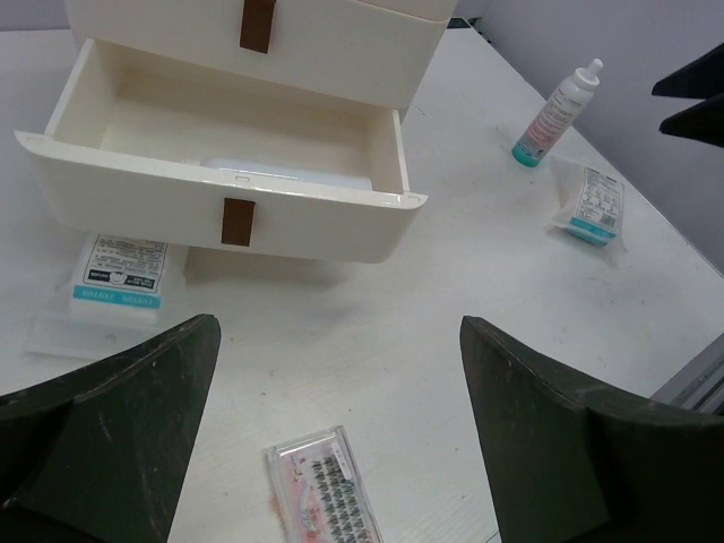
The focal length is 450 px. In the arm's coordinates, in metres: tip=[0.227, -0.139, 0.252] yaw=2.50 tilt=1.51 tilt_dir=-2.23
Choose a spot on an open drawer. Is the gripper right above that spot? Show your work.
Open drawer: pixel (137, 187)
Spot straight below the gripper: (256, 474)
Gap right in the picture ~ -0.111 m
Gap up in the picture ~ 0.140 m
Picture right, in the arm's axes = (cos(yaw), sin(yaw)) = (cos(2.50), sin(2.50)) = (-0.801, 0.598)
Picture up, in the arm's axes = (-sin(yaw), cos(yaw)) = (-0.598, -0.801)
Move = gap right * picture right + gap up * picture up = -0.111 * (-0.801, 0.598) + 0.140 * (-0.598, -0.801) = (0.005, -0.179) m
New position = tip + move = (0.227, -0.139) + (0.005, -0.179) = (0.232, -0.318) m
Length of the move = sqrt(0.005**2 + (-0.179)**2) = 0.179 m
Lined up (within 0.02 m)? 0.179 >= 0.02, so no
